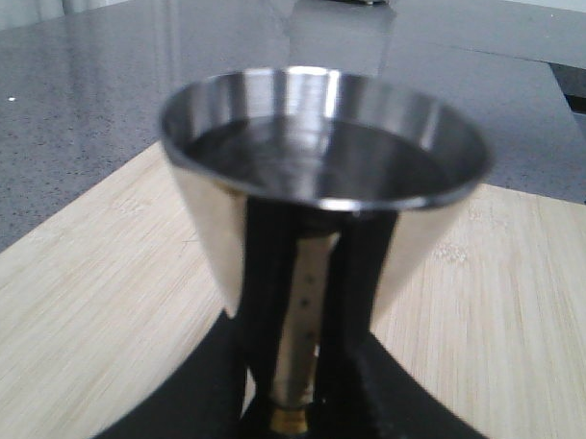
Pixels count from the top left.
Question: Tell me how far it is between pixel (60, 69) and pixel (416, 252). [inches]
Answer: 19 inches

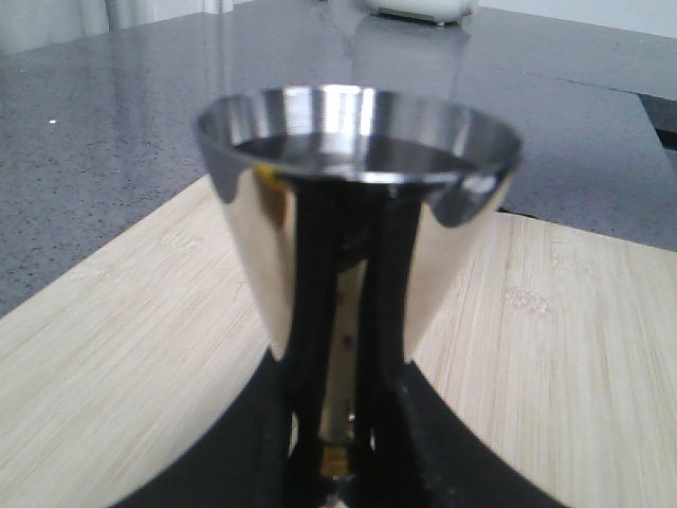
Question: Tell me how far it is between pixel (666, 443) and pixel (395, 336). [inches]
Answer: 6 inches

